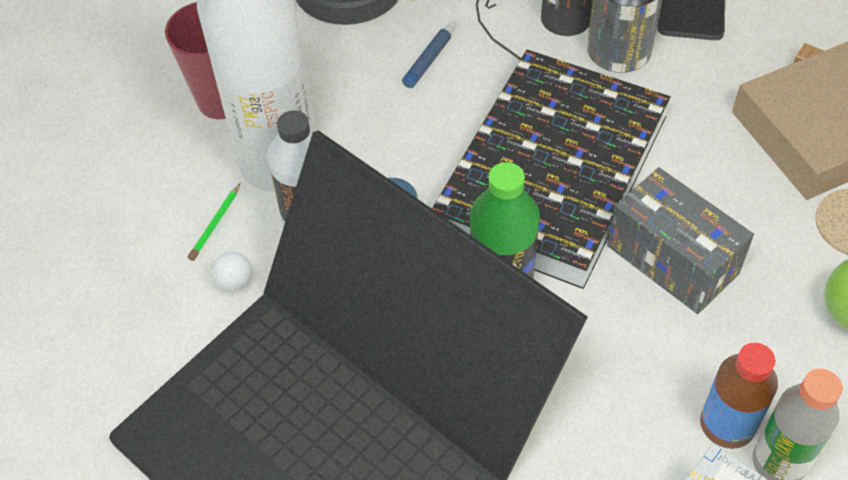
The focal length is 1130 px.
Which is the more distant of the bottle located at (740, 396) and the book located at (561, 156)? book
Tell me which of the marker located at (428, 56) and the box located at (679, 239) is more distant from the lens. marker
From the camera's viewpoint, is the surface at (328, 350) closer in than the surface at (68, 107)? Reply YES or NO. YES
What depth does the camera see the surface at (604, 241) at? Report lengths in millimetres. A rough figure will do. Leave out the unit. 1142
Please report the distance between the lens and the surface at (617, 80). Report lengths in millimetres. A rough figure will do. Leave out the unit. 1226
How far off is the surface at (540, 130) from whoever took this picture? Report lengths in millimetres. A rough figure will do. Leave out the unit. 1189
